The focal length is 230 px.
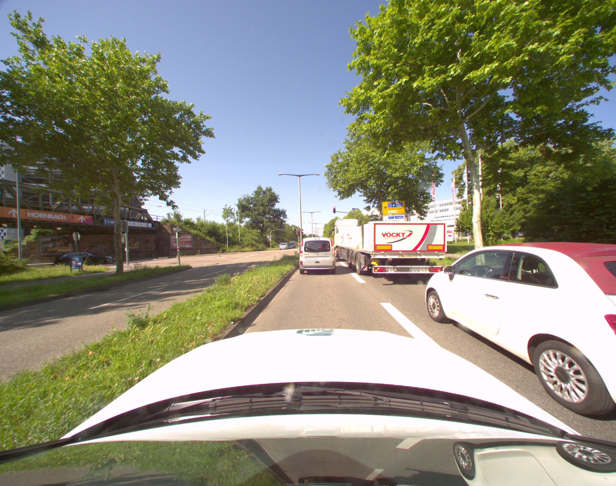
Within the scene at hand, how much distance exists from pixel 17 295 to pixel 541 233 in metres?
25.5

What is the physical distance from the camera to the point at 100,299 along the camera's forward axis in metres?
7.68

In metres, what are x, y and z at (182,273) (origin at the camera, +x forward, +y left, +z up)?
(14.81, 8.35, -2.03)

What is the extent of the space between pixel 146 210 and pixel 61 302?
3940 cm

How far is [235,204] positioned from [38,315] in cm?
7310

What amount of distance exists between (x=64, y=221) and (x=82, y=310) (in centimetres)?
3154

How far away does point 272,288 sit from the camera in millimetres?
6954

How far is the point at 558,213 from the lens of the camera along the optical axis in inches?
478

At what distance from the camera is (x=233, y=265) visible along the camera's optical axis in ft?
60.1

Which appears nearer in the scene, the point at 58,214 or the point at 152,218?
the point at 58,214

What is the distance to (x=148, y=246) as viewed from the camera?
137 ft

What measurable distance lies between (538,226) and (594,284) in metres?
16.5

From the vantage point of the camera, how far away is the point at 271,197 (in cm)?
7716

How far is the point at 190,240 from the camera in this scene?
45095mm

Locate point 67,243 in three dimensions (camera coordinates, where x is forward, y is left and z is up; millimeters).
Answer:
(35992, 38269, -319)

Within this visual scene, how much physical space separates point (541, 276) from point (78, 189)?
19.2 m

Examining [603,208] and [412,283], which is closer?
[412,283]

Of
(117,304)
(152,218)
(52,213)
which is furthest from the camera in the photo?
(152,218)

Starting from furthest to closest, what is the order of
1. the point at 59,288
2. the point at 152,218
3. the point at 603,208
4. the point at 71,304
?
the point at 152,218 → the point at 603,208 → the point at 59,288 → the point at 71,304

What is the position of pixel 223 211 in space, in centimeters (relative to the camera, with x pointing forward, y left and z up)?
(6028, 2327, 784)

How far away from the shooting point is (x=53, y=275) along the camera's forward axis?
48.2ft

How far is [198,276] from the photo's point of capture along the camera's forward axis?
41.0 ft

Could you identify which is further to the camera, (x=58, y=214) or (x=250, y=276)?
(x=58, y=214)
